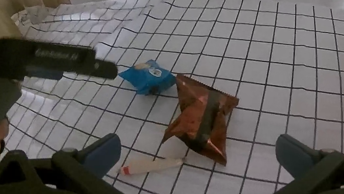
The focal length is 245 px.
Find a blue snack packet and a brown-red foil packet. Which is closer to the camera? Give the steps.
Blue snack packet: pixel (148, 80), depth ~ 34.0 cm
Brown-red foil packet: pixel (203, 120), depth ~ 26.6 cm
Compare the depths: 26.6 < 34.0
Closer: brown-red foil packet
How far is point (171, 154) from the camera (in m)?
0.294
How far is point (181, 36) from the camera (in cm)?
45.0
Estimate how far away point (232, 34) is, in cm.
43.0
